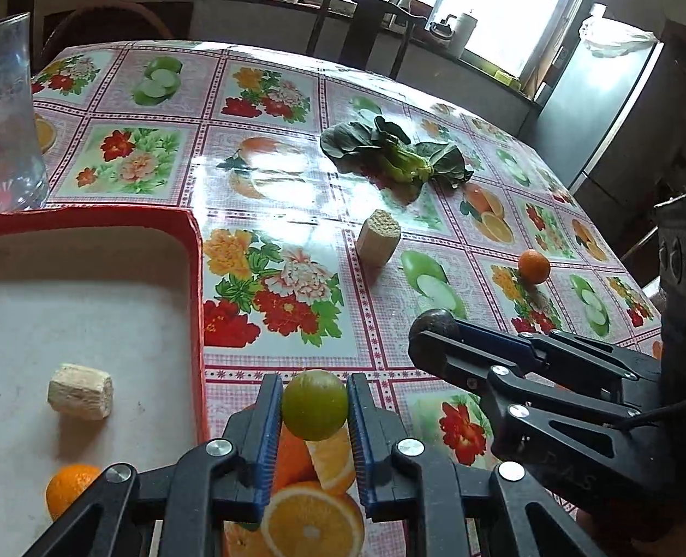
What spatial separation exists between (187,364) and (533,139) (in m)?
1.887

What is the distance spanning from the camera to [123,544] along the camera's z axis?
40 millimetres

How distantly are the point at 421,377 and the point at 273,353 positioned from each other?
0.091 meters

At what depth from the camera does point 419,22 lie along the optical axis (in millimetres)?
1111

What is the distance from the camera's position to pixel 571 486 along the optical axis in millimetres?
70

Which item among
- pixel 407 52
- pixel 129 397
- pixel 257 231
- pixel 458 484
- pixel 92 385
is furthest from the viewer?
pixel 407 52

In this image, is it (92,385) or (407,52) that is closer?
(92,385)

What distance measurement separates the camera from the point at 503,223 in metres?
0.366

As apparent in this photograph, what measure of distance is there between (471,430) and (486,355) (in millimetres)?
80

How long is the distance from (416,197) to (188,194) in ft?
0.700

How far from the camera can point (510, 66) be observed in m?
1.402

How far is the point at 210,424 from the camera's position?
0.137 m

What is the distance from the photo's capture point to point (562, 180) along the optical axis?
4.194ft

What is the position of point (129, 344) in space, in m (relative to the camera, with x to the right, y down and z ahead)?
(-0.107, 0.032, 0.142)

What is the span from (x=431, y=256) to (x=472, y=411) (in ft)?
0.433

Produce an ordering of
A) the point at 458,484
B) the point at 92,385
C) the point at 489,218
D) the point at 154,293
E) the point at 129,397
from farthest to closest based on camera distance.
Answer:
the point at 489,218
the point at 154,293
the point at 129,397
the point at 92,385
the point at 458,484

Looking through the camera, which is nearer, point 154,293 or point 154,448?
point 154,448

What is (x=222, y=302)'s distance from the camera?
18.2 cm

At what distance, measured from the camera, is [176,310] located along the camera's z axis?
0.164 m

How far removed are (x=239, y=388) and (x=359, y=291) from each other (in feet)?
0.338

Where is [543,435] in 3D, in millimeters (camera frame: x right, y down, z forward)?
(63, 46, 81)

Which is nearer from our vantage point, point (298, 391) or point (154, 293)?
point (298, 391)

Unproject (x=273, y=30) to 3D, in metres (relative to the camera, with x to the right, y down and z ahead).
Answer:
(-0.263, -1.059, 1.119)
